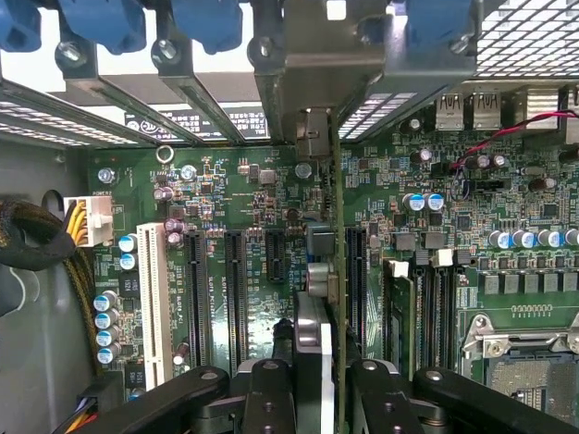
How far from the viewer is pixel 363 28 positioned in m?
0.075

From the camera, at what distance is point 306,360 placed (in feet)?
0.342

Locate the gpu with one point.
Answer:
(335, 271)

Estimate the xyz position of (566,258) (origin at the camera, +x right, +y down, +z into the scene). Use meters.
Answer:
(0.147, 0.022, 0.191)

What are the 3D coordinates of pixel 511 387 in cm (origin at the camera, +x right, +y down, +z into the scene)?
(12.0, 9.2, 19.3)

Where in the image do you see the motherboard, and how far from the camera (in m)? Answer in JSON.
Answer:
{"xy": [236, 189], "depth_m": 0.186}

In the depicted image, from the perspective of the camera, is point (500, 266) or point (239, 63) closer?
point (239, 63)

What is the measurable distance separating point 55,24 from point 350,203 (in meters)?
0.142

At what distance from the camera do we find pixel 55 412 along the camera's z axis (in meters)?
0.165

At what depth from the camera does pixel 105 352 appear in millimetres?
182

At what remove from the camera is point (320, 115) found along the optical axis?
11.7 cm

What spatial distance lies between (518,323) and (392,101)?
0.159 m

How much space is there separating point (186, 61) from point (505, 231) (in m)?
0.181

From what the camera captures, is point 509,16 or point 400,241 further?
point 400,241

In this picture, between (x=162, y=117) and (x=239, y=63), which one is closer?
(x=239, y=63)

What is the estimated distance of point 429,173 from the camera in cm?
18.7

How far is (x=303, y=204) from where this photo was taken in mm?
187

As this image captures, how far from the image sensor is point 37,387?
155 millimetres

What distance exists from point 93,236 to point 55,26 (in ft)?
0.371
